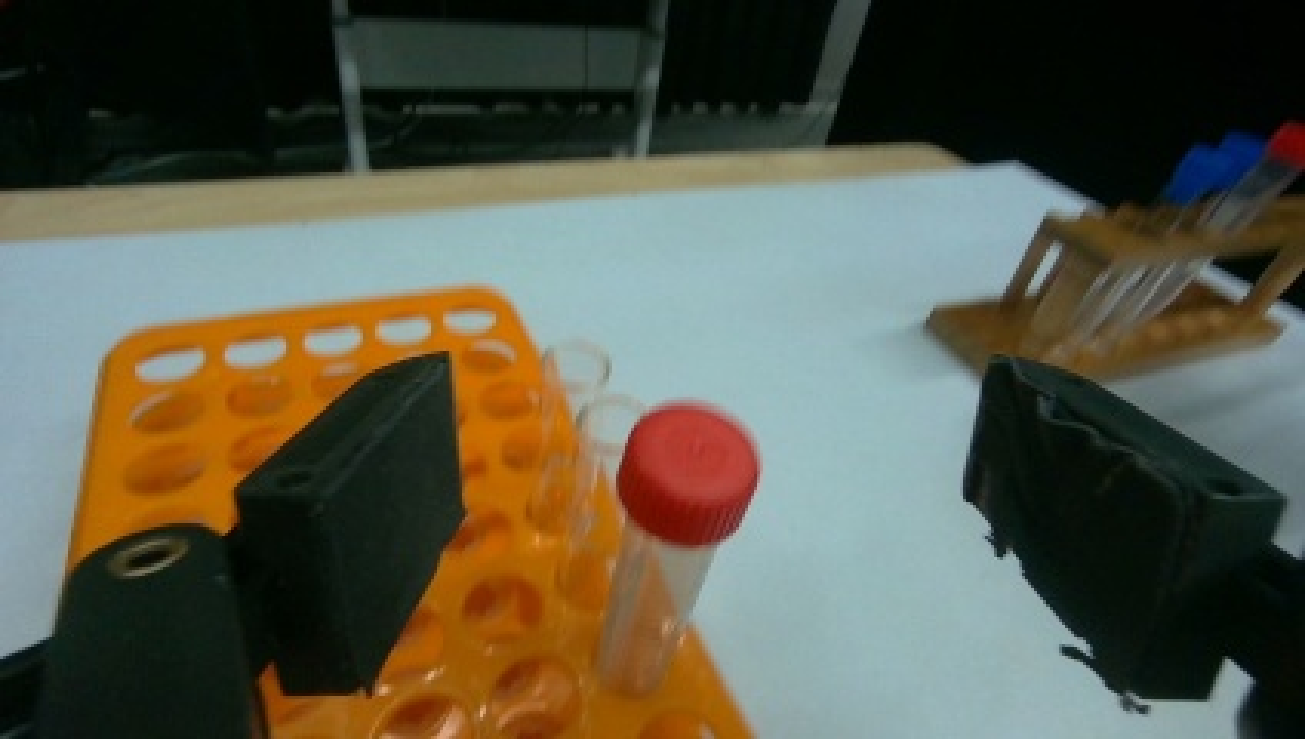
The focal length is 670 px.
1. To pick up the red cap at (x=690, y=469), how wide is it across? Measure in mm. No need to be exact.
19 millimeters, roughly.
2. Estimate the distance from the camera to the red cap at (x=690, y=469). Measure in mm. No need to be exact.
The depth is 95 millimeters.
